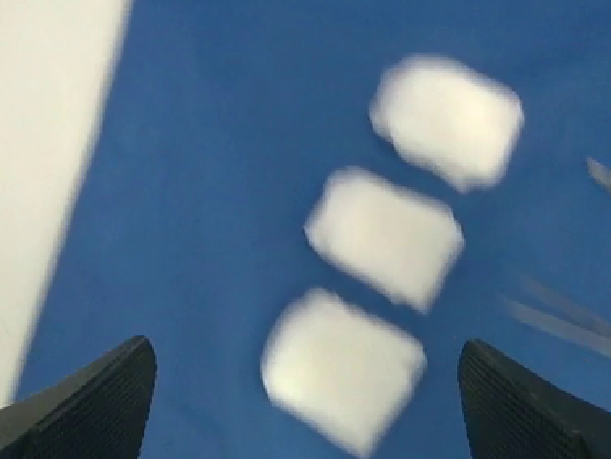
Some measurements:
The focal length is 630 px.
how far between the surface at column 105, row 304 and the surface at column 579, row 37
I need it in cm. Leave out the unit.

31.8

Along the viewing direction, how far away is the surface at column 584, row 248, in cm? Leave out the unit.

34.7

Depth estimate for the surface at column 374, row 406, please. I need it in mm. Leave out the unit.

324

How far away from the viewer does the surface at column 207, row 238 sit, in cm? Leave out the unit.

36.9

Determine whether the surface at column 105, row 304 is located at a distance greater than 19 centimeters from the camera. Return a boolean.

True

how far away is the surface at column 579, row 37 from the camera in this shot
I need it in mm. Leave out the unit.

371

